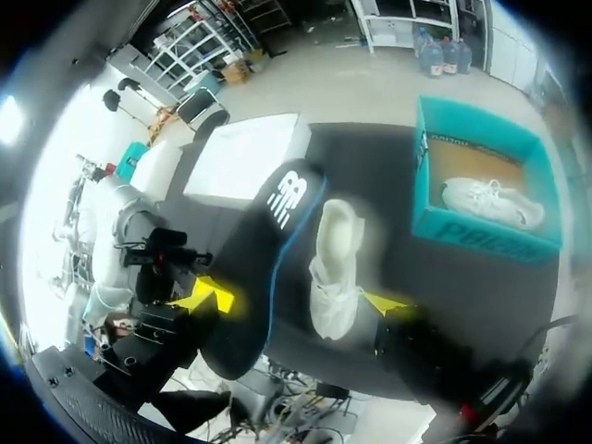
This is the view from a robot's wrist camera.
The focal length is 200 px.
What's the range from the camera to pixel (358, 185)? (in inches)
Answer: 18.3 in
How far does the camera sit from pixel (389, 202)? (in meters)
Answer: 0.418 m
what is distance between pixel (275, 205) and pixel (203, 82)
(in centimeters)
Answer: 380.2 cm
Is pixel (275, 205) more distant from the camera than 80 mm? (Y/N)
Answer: Y
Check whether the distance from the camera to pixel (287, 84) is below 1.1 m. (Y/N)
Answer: N
